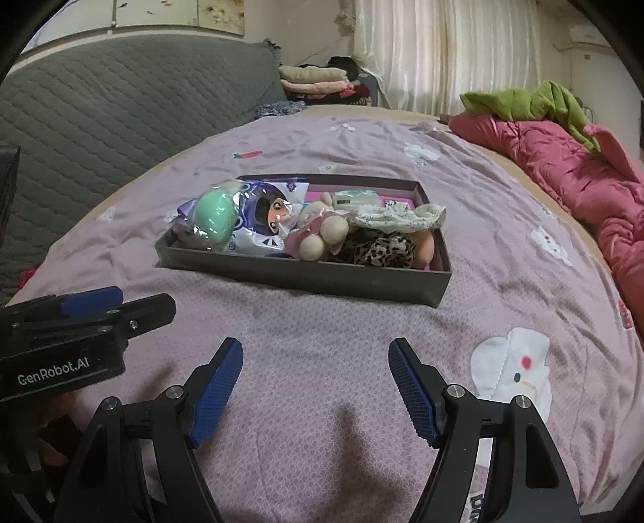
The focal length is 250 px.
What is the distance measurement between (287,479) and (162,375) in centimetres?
12.6

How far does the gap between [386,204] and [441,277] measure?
0.196 metres

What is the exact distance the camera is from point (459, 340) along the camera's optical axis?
168mm

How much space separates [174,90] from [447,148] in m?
0.958

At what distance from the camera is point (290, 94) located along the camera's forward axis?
153.4 centimetres

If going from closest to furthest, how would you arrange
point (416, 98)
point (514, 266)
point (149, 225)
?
point (514, 266) < point (149, 225) < point (416, 98)

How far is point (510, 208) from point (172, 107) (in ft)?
3.456

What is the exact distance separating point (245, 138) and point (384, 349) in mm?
735

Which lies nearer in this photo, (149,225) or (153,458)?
(153,458)

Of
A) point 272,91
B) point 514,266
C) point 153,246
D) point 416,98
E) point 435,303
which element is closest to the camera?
point 435,303

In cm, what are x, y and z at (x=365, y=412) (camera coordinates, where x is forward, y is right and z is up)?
(14.2, 3.1, -8.8)

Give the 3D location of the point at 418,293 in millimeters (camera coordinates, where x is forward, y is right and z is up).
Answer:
(195, 84, -15)

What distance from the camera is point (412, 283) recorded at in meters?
0.189

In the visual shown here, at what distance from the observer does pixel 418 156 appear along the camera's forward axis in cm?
49.8

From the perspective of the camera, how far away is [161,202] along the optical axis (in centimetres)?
38.0

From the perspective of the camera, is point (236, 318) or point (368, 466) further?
point (236, 318)

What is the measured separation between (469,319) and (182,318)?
0.830 feet

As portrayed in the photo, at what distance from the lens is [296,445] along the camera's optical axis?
4.92 inches

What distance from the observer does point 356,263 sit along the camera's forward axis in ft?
0.649

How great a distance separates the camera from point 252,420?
5.48 inches

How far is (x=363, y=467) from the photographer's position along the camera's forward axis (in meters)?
0.112

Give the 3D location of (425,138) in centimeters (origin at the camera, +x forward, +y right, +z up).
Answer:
(63.7, 33.6, 42.6)

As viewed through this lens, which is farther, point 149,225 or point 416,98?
point 416,98
